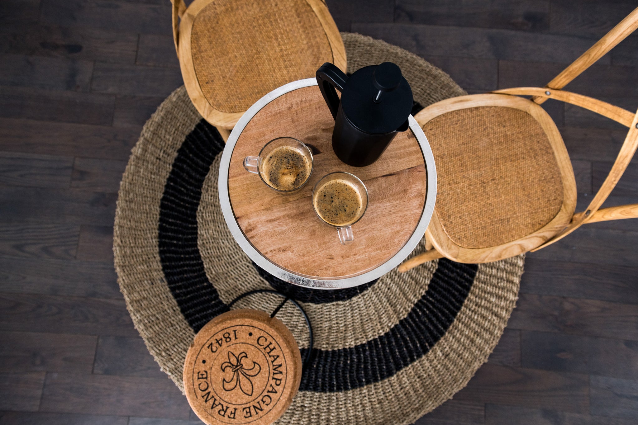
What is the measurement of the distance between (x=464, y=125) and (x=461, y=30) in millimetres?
854

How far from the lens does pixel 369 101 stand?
676mm

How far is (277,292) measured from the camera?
58.3 inches

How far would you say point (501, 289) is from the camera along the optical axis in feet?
5.01

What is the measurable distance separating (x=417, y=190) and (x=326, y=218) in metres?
0.27

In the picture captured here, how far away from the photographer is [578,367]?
159cm

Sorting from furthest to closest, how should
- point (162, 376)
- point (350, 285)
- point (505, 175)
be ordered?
point (162, 376), point (505, 175), point (350, 285)

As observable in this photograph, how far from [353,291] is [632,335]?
1.27 metres

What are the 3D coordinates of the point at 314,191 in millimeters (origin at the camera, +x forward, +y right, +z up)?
(930, -12, 52)

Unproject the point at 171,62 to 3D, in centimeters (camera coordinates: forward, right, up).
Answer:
(171, -69, 70)

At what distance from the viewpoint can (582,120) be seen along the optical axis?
171cm

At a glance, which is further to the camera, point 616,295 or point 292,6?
point 616,295

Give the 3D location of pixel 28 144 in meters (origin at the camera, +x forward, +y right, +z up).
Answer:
(1.65, -1.32, 0.31)

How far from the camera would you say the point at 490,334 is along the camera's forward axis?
150cm

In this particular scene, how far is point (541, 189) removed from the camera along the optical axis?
45.8 inches

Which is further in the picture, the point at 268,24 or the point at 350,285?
the point at 268,24

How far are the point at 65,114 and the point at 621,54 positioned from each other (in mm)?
2633

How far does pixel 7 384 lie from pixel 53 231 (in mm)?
665

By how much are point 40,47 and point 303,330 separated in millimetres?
1777

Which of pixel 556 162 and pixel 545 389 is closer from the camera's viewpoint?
pixel 556 162

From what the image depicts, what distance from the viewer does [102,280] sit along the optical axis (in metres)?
1.61

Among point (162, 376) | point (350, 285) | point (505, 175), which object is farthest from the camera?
point (162, 376)

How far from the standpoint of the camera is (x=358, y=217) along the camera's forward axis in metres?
0.92
